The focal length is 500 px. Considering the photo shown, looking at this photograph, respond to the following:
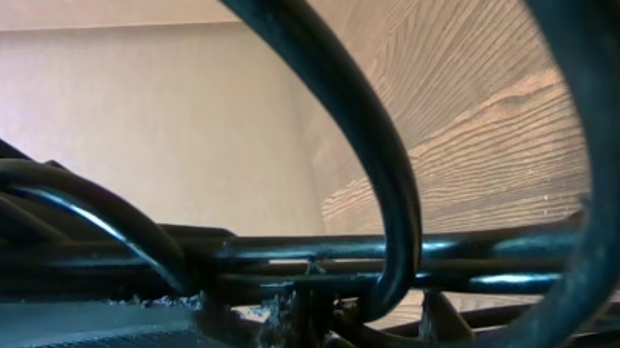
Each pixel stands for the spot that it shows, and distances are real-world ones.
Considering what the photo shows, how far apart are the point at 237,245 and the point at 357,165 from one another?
25.47 inches

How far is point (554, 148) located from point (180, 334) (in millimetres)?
295

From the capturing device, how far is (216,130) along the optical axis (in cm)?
103.0

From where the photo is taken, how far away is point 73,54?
100.2 centimetres

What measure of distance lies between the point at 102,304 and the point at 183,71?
99.6 cm

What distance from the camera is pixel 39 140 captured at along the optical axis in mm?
967

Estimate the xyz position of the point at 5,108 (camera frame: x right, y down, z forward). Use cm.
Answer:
(-54.3, -12.1, 96.8)

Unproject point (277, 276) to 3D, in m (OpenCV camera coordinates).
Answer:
(-0.006, 0.019, 0.100)

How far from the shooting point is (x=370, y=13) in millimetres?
584

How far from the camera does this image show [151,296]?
0.096 metres

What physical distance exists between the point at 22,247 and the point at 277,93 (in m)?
0.987

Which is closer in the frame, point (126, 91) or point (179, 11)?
point (179, 11)

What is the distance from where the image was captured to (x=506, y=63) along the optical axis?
1.140ft

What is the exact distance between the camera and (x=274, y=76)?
107.6 centimetres

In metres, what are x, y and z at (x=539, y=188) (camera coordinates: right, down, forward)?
(0.164, 0.011, 0.341)

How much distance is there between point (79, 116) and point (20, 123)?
0.308ft

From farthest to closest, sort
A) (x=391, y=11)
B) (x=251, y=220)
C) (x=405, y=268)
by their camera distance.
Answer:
(x=251, y=220), (x=391, y=11), (x=405, y=268)

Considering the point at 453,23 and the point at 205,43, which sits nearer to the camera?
the point at 453,23

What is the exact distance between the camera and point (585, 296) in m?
0.063

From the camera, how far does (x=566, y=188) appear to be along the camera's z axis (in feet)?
1.028

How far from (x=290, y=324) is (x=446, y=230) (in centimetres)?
44.1

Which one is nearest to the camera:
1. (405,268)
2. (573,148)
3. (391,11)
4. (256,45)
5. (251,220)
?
(405,268)

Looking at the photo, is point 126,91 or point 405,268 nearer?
point 405,268
